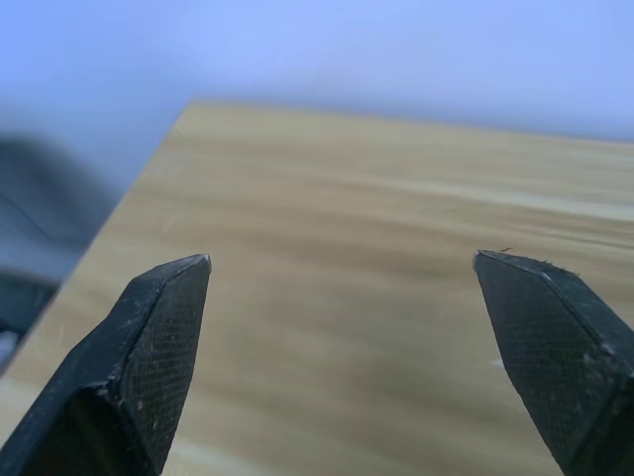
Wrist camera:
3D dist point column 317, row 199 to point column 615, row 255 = 15.6 centimeters.
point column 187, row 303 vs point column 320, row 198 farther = Point column 320, row 198.
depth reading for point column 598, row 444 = 6.0 centimeters.
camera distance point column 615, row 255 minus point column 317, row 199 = -5.1 centimeters.
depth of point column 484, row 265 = 10.1 centimeters.
